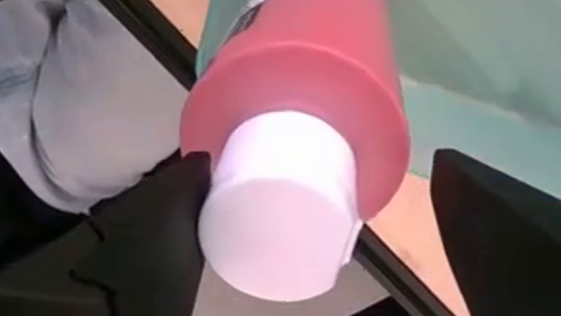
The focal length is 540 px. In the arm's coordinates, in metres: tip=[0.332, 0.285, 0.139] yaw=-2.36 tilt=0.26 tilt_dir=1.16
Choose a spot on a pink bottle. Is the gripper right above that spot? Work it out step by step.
Pink bottle: pixel (295, 120)
Spot straight below the gripper: (334, 180)
Offset right in the picture ~ -0.009 m
Offset up in the picture ~ 0.013 m
Picture right, in the arm's axes = (cos(yaw), sin(yaw)) = (cos(-2.36), sin(-2.36)) = (-0.710, -0.704)
Picture up, in the arm's axes = (-sin(yaw), cos(yaw)) = (0.704, -0.710)
Move = offset right * picture right + offset up * picture up = -0.009 * (-0.710, -0.704) + 0.013 * (0.704, -0.710) = (0.016, -0.003) m
Target = tip + move = (0.332, 0.285) + (0.016, -0.003) = (0.348, 0.282) m
Length of the move = sqrt(0.016**2 + (-0.003)**2) = 0.016 m
Lined up (within 0.02 m)? 0.016 < 0.02, so yes
